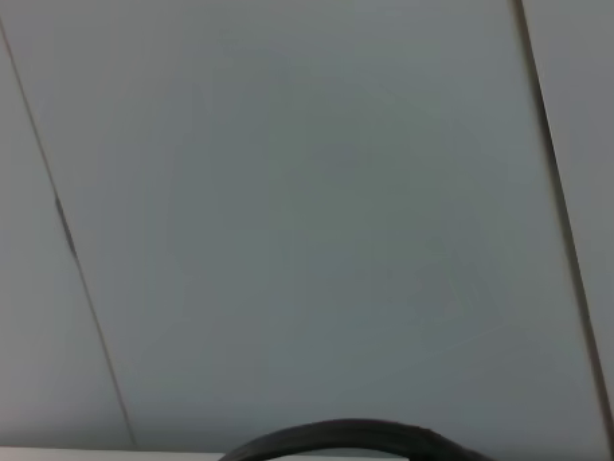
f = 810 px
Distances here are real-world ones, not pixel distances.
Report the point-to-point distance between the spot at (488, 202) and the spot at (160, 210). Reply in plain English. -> Estimated: 24.8 cm.
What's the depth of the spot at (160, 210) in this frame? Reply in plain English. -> 59.2 cm from the camera.
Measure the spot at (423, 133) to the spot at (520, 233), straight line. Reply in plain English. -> I'd say 7.9 cm.
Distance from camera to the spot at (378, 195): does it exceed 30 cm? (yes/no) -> yes
